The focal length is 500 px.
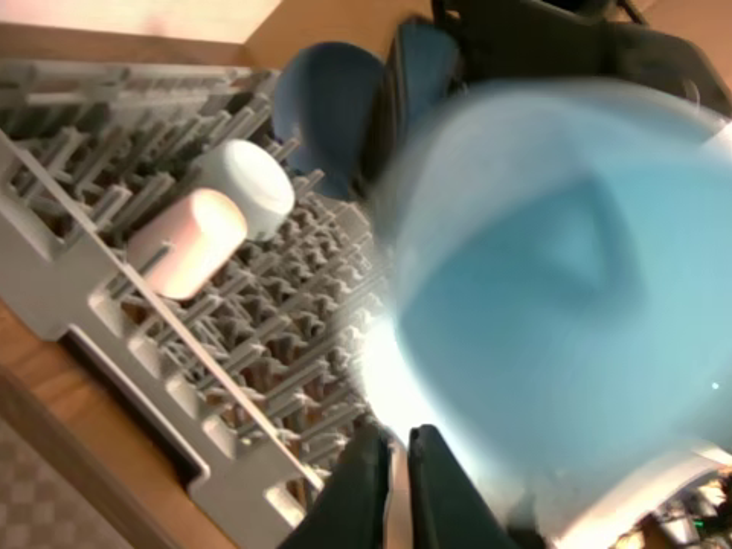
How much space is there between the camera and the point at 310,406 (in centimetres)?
52.6

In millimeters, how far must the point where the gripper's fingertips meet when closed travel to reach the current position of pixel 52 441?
329

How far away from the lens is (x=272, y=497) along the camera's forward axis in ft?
1.235

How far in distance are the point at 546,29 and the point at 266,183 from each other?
0.415 meters

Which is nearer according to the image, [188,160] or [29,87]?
[29,87]

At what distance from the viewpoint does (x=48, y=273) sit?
0.354 metres

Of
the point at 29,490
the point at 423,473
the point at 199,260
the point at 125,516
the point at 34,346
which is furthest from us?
the point at 199,260

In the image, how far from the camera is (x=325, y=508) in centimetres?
6.3

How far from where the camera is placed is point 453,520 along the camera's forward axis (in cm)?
5.9

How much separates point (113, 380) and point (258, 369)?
0.146m

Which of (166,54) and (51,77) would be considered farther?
(166,54)

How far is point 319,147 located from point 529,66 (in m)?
0.544

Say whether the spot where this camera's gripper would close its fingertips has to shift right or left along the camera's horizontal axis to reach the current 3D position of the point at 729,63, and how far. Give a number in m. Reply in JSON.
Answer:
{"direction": "right", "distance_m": 0.559}

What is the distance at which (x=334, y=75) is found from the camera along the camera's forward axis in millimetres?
637

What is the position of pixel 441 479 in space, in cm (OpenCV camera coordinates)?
(1.1, 2.9, 6.9)

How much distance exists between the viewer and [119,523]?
13.47 inches

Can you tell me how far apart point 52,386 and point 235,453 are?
0.450 ft

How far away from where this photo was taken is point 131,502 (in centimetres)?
34.8

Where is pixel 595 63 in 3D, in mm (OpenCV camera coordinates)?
(83, -76, 172)

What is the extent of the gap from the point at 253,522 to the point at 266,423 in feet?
0.304

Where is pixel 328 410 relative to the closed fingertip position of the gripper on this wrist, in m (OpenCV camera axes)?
(-0.044, 0.112, 0.437)

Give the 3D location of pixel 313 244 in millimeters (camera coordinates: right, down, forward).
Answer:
(-73, -42, 716)

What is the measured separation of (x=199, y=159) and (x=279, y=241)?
0.478ft

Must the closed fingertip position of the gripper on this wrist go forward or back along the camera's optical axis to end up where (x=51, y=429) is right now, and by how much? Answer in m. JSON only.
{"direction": "forward", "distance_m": 0.242}

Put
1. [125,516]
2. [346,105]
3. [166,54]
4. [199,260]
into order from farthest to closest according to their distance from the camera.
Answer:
1. [166,54]
2. [346,105]
3. [199,260]
4. [125,516]

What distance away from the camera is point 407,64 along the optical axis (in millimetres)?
151
